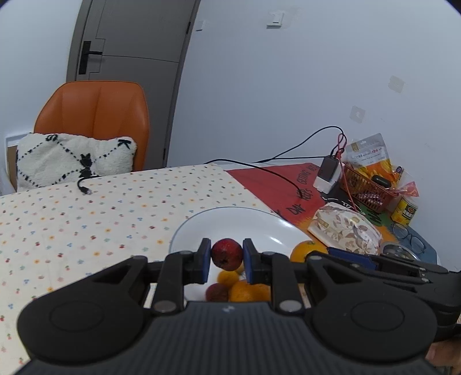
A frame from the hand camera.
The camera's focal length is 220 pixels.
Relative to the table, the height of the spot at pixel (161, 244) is 0.0 cm.
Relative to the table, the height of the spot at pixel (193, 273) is 13.3 cm.
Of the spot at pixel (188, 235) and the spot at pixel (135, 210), the spot at pixel (135, 210) is lower.
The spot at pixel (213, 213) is 4.0 cm above the table.
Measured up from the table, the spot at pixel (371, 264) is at 11.5 cm.
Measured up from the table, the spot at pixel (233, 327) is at 16.2 cm.
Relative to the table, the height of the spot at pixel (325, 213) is 5.1 cm.
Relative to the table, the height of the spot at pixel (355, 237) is 5.1 cm.
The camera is 21.9 cm above the table.
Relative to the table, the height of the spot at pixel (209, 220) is 3.4 cm.
